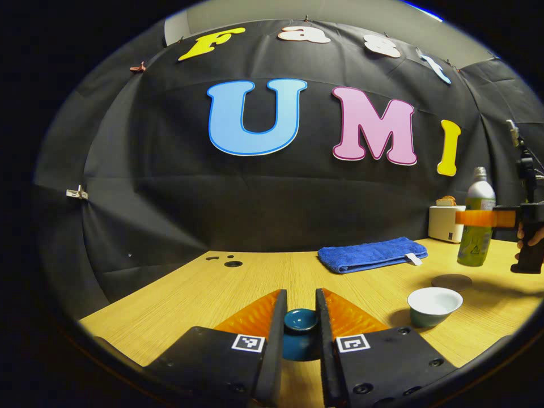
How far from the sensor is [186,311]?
0.220 metres

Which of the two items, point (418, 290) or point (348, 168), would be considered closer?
point (418, 290)

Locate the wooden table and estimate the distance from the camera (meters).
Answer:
(211, 294), 0.298 meters

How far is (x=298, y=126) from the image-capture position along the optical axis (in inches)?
20.25

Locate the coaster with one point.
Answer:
[451,281]

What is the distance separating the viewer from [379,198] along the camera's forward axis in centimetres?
56.4

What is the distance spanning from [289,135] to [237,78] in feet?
1.031

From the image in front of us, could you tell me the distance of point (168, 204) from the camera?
0.565 m

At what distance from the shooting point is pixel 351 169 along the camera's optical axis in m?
0.544

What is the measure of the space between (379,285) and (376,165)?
0.450 metres

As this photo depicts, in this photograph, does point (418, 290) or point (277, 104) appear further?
point (277, 104)

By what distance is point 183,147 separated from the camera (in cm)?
52.4

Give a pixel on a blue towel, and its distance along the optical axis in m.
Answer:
[369, 254], 0.436 m

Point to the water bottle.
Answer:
[476, 232]

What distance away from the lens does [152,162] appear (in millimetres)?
528

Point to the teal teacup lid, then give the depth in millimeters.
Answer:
(300,321), 93 millimeters

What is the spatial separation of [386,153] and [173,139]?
74.1cm

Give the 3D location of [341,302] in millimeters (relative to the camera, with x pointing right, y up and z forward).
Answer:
(46, -79, 103)

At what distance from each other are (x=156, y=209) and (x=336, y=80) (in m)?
0.822

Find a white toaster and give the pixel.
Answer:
[445,221]

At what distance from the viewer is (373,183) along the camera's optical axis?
55.3 centimetres

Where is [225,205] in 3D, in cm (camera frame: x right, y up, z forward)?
(-15.0, -0.5, 57.4)
